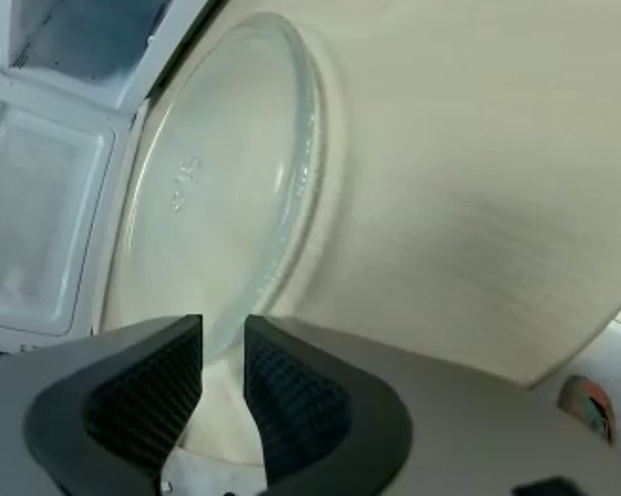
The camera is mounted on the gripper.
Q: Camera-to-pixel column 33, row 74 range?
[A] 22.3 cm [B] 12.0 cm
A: A
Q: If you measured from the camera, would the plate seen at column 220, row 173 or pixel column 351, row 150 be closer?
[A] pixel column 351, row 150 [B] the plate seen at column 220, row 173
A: A
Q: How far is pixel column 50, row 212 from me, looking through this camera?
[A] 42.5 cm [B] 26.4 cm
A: B
